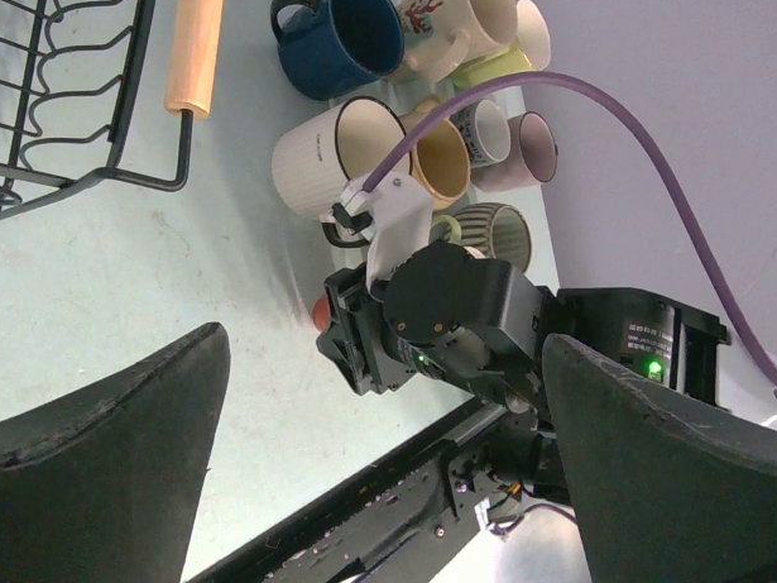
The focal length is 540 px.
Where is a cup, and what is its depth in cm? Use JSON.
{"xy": [332, 149], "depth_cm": 41.6}
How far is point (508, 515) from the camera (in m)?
0.68
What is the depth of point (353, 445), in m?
0.52
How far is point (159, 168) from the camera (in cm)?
41.1
